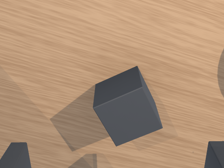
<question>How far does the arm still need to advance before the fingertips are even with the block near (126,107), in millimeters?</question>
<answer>35</answer>
